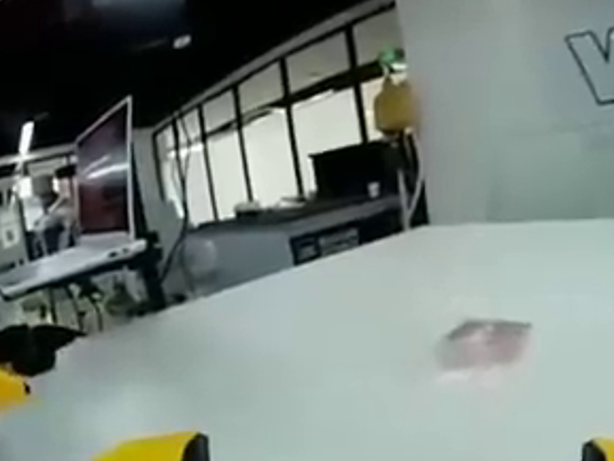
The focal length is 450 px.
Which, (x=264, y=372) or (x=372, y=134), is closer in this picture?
(x=264, y=372)

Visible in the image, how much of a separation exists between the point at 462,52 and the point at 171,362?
2686 millimetres

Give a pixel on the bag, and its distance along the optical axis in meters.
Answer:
(483, 345), 0.364 meters

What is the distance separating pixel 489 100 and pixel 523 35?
493 mm

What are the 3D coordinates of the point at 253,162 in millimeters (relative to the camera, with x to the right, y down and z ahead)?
(-624, -782, 5154)

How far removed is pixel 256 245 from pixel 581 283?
2.140 m

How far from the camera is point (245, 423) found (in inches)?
13.71

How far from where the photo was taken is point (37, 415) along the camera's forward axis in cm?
40.2

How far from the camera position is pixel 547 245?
0.775 m

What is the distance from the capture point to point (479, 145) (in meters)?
2.683

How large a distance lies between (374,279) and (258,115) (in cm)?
451.6

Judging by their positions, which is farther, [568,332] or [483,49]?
[483,49]

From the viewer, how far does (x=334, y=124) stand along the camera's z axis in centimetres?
430.0

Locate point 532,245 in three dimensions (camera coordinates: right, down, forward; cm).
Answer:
(43.8, 2.9, 80.0)

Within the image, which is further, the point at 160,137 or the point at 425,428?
the point at 160,137

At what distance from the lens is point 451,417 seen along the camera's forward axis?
0.297m

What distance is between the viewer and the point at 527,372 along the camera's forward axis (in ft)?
1.080

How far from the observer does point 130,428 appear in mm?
362
